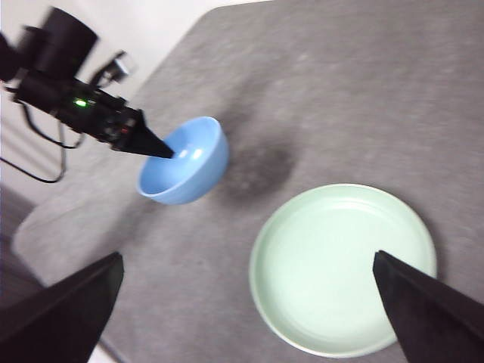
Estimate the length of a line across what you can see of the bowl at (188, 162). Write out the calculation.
True size ~ 12.6 cm
Opposite edges: (156, 201), (220, 125)
Size in the image = sqrt((220 - 156)**2 + (201 - 125)**2) = 99 px
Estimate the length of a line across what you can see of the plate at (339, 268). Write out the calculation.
True size ~ 20.0 cm
Opposite edges: (291, 345), (386, 192)
Size in the image = sqrt((386 - 291)**2 + (345 - 192)**2) = 180 px
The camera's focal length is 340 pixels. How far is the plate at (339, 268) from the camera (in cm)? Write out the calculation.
Depth = focal length * true size / size in the image = 340 * 20.0 / 180 = 37.8 cm
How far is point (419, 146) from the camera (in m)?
0.444
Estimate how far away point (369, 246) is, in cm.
39.6
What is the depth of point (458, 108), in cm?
45.0
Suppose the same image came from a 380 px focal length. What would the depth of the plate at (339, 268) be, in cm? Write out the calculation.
Depth = focal length * true size / size in the image = 380 * 20.0 / 180 = 42.2 cm
